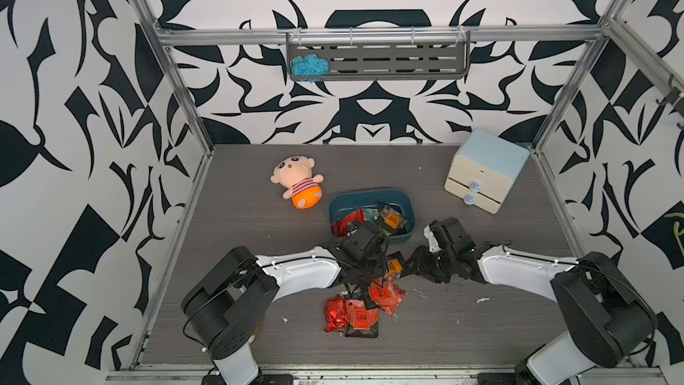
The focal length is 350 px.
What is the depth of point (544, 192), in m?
1.10
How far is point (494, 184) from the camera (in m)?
0.99
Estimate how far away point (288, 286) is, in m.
0.52
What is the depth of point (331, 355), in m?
0.81
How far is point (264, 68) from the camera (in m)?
1.03
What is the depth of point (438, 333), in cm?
84.2
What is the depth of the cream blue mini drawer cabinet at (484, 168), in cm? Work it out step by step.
Edges: (467, 200), (502, 137)
Actual span ≈ 20.6 cm
Apparent span = √((502 − 467)² + (200 − 137)²) = 72 px
Distance from the camera = focal length × actual span / apparent span = 350 × 20.6 / 72 = 100.1 cm
